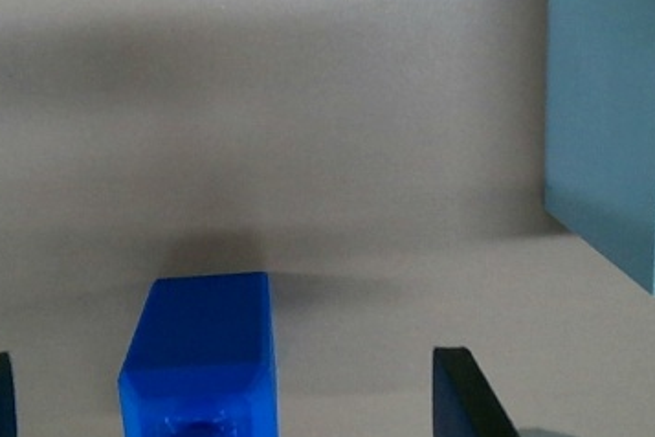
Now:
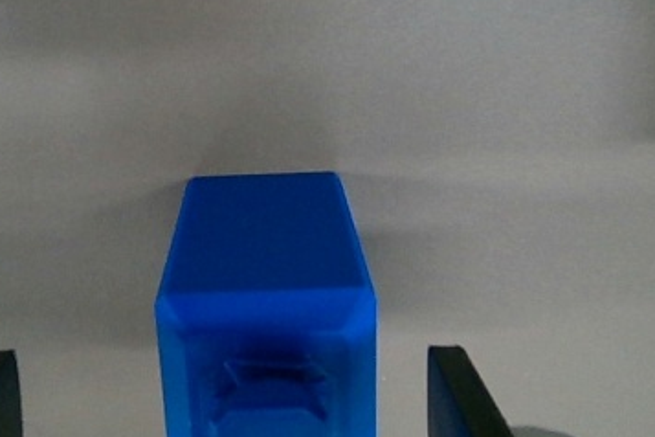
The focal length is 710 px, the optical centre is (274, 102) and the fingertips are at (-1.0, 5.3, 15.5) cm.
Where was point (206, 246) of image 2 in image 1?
[159, 334]
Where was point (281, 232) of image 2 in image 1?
[215, 322]
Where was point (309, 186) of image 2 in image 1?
[242, 283]
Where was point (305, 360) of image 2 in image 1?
[221, 416]
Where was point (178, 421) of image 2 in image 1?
out of view
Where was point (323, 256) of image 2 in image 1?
[242, 340]
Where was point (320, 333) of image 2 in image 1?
[232, 396]
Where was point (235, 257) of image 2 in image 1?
[179, 342]
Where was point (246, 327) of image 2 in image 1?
[183, 393]
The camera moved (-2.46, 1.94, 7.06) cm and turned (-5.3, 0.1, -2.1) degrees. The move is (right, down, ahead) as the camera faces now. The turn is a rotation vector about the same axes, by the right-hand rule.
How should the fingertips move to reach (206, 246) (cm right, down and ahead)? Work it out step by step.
Same point in image 1: (159, 334)
Lens distortion: small
Corrected for the turn = (159, 334) rotated by (5.3, -0.1, 2.1) degrees = (154, 259)
Shift in x = 154 − 206 = -52 px
Pixels from centre = 154 − 274 = -120 px
Depth = (focal length × move right − pixels from centre × move ahead) ÷ shift = (710 × (-2.46) − (-120) × 7.06) ÷ (-52) = (-1746.6 − (-847.2)) ÷ (-52) = -899.4 ÷ (-52) = 17.3 cm
Right of the camera = (x − centre x) × depth ÷ focal length = (206 − 274) × 17.3 ÷ 710 = -1.7 cm
Down from the camera = (y − centre y) × depth ÷ focal length = (246 − 102) × 17.3 ÷ 710 = 3.5 cm
Offset = (right, down, depth) − fingertips = (-1.7, 3.5, 17.3) − (-1.0, 5.3, 15.5) = (-0.7, -1.8, 1.8) cm
Would closing now pinch that exact spot? no
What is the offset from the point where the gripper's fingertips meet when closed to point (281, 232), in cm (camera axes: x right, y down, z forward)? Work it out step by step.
Same point in image 1: (215, 322)
Lens distortion: small
Corrected for the turn = (215, 322) rotated by (5.3, -0.1, 2.1) degrees = (209, 250)
Shift in x = 209 − 281 = -72 px
Pixels from centre = 209 − 274 = -65 px
Depth = (focal length × move right − pixels from centre × move ahead) ÷ shift = (710 × (-2.46) − (-65) × 7.06) ÷ (-72) = (-1746.6 − (-458.9)) ÷ (-72) = -1287.7 ÷ (-72) = 17.9 cm
Right of the camera = (x − centre x) × depth ÷ focal length = (281 − 274) × 17.9 ÷ 710 = 0.2 cm
Down from the camera = (y − centre y) × depth ÷ focal length = (232 − 102) × 17.9 ÷ 710 = 3.3 cm
Offset = (right, down, depth) − fingertips = (0.2, 3.3, 17.9) − (-1.0, 5.3, 15.5) = (1.2, -2.0, 2.4) cm
Would closing now pinch that exact spot? no
